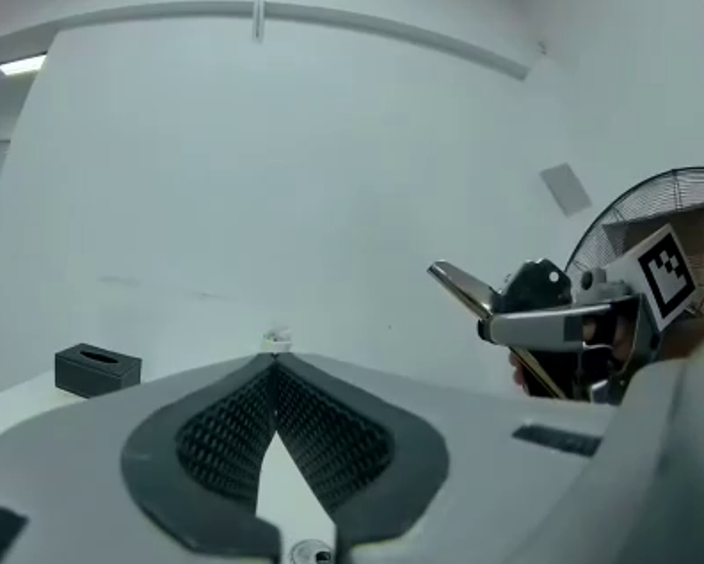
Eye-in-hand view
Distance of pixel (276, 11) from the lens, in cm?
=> Around 69.1 centimeters
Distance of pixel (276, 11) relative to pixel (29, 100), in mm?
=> Around 1156 millimeters
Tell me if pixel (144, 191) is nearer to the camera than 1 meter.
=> Yes
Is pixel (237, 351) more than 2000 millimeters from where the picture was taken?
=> No
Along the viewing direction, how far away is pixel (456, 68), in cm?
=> Around 95.8 centimeters
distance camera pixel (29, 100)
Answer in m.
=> Around 0.409 meters
